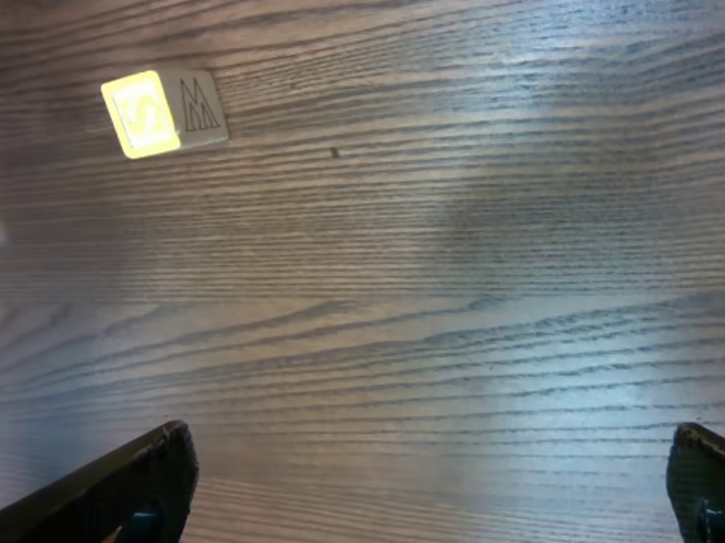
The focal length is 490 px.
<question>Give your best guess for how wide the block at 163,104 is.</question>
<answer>~4.1 cm</answer>
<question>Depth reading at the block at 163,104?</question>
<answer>~18.6 cm</answer>
